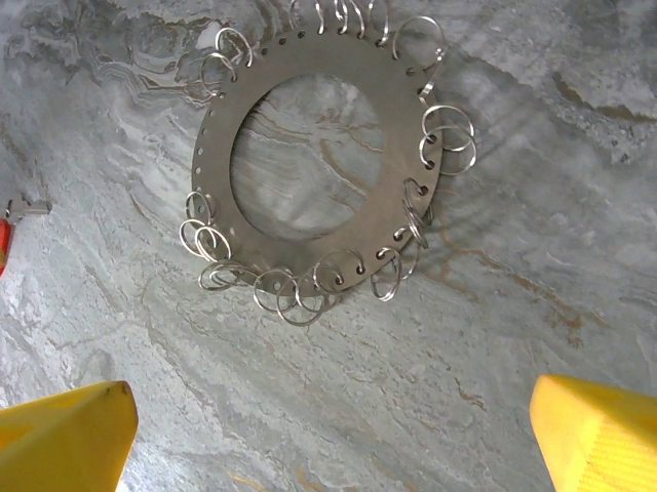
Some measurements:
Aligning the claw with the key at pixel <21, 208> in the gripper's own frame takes 23.5 centimetres left and 3.0 centimetres down.
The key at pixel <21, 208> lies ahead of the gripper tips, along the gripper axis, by 21.6 centimetres.
